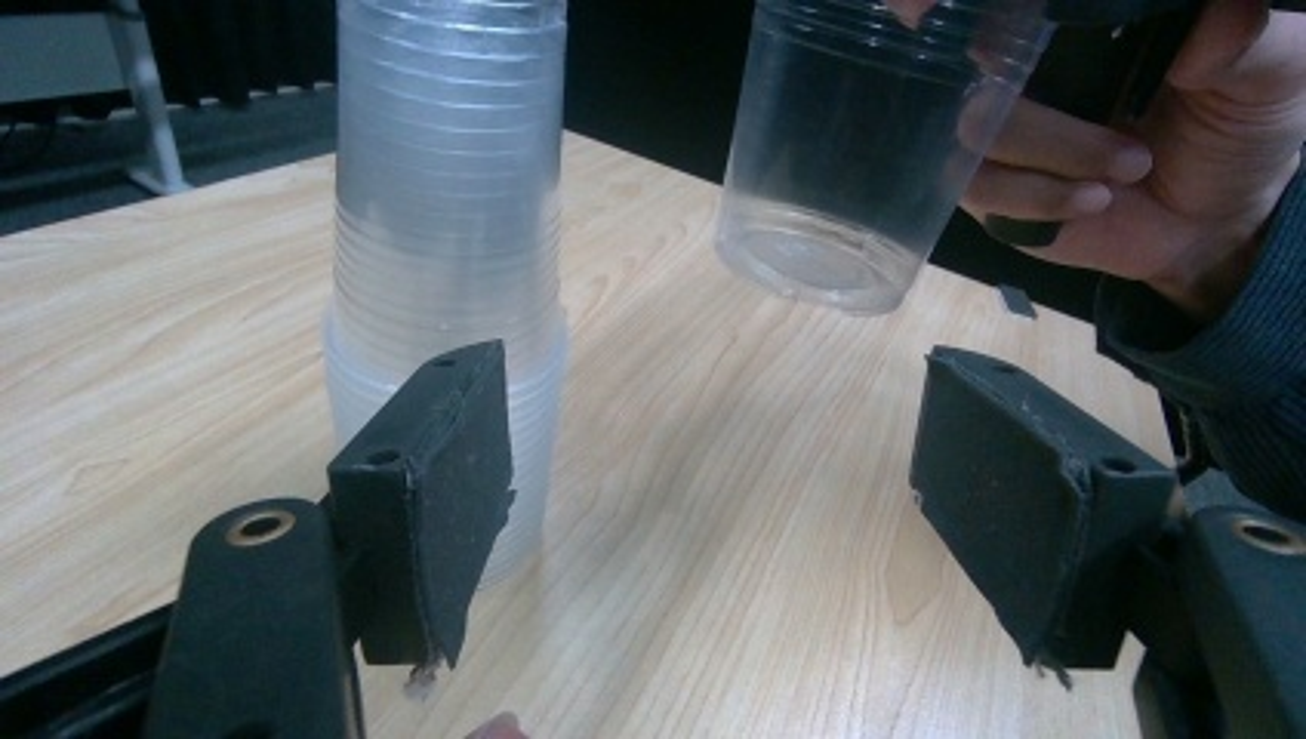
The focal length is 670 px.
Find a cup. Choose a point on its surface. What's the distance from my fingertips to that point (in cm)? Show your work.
Where the fingertips would meet: at (709, 414), depth: about 11.4 cm
Cup: at (876, 96), depth: about 13.4 cm
Ahead = object depth - fingertip depth = 13.4 - 11.4 = 2.0 cm
Right of the fingertips: about 3.5 cm
Down from the fingertips: about -6.3 cm
Total distance = sqrt(ahead^2 + right^2 + down^2) = sqrt(2.0^2 + 3.5^2 + (-6.3)^2) = 7.5 cm
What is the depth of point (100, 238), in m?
0.364
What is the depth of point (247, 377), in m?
0.300
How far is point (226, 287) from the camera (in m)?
0.350
